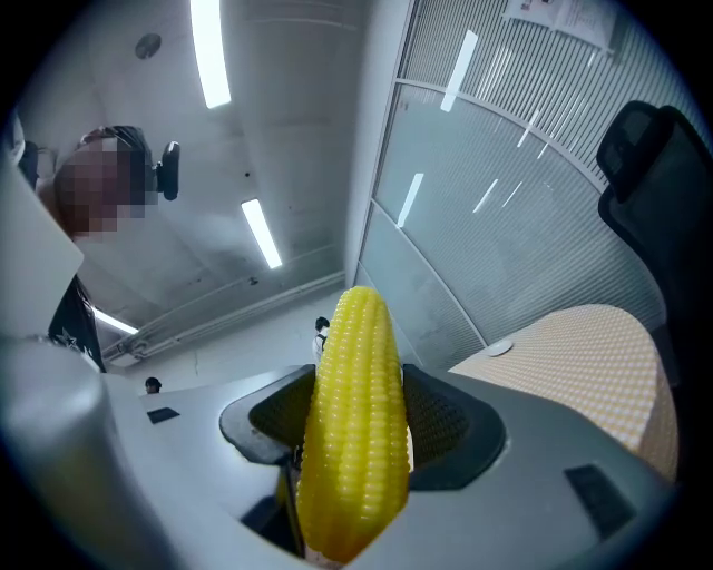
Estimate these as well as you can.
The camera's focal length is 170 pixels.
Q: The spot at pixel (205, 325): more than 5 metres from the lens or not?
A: no
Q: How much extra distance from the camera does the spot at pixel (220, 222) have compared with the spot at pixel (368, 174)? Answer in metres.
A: roughly 0.6 metres
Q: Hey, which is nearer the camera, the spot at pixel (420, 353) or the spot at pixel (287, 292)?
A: the spot at pixel (420, 353)
